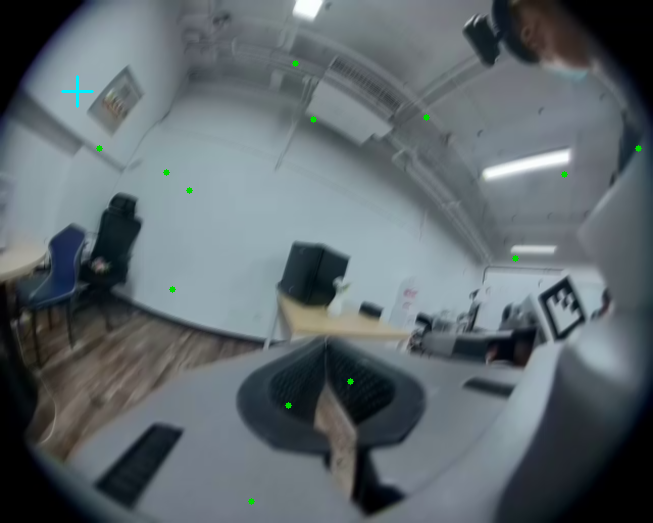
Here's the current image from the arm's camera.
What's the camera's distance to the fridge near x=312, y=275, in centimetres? approximately 117 centimeters
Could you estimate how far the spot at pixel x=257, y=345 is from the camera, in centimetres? approximately 161 centimeters
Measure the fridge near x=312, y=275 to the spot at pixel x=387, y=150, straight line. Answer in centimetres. approximately 260 centimeters
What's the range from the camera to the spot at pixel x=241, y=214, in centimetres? approximately 151 centimeters
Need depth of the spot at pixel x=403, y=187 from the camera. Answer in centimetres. approximately 245 centimeters
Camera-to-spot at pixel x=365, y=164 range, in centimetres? approximately 212 centimeters
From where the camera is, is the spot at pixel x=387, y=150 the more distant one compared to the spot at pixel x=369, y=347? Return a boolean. true
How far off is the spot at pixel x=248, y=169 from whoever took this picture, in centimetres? approximately 150 centimeters
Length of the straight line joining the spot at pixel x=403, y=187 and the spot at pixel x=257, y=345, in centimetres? approximately 332 centimeters
